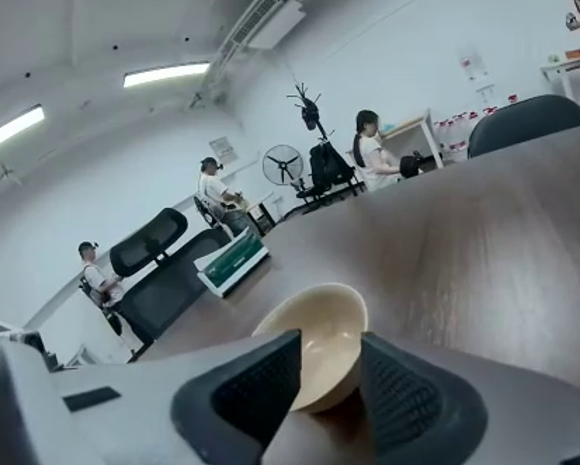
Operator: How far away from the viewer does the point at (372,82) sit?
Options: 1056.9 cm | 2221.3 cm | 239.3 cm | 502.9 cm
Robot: 239.3 cm
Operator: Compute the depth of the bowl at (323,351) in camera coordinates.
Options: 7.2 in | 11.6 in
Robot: 7.2 in
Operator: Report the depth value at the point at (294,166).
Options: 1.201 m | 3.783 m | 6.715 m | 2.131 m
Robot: 3.783 m
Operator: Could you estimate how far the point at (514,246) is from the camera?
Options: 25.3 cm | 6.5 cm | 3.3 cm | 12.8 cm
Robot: 12.8 cm
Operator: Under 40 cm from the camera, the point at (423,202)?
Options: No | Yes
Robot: Yes
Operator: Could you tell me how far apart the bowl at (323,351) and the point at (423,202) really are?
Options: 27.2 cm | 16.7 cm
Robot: 27.2 cm
